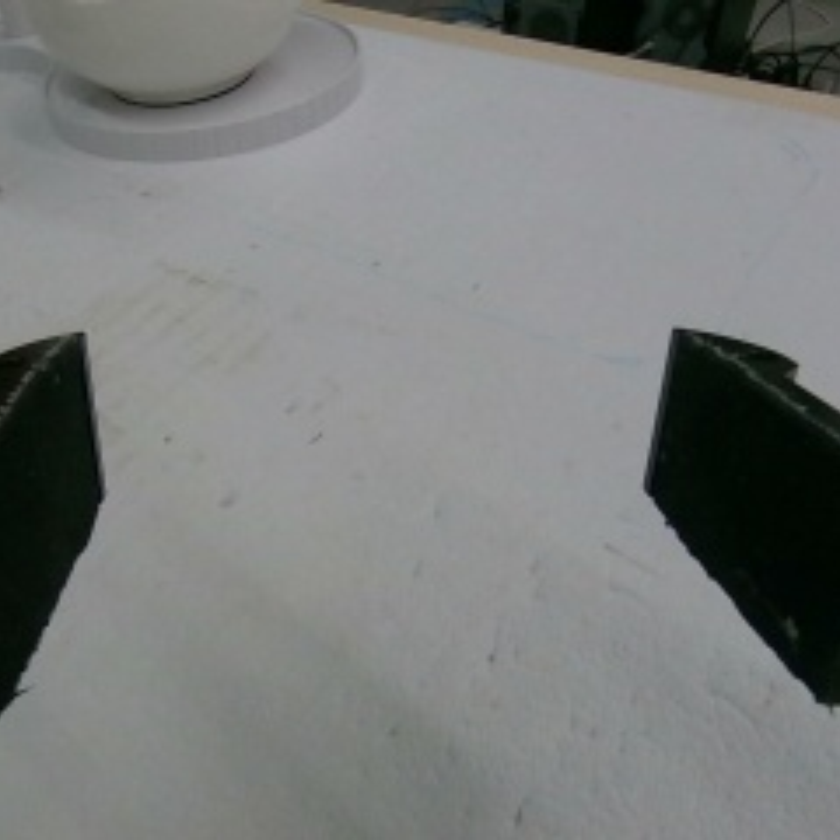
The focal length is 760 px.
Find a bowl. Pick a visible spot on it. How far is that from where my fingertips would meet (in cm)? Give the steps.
Where the fingertips would meet: at (374, 463), depth ≈ 11.2 cm
Bowl: at (169, 50), depth ≈ 33.0 cm
Forward = object depth − fingertip depth = 33.0 − 11.2 = 21.8 cm
Right of the fingertips ≈ -7.2 cm
Down from the fingertips ≈ -16.7 cm
Distance = √(forward² + right² + down²) = √(21.8² + (-7.2)² + (-16.7)²) = 28.4 cm
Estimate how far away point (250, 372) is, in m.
0.24
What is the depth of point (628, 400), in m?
0.22
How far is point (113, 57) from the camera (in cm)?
33.3
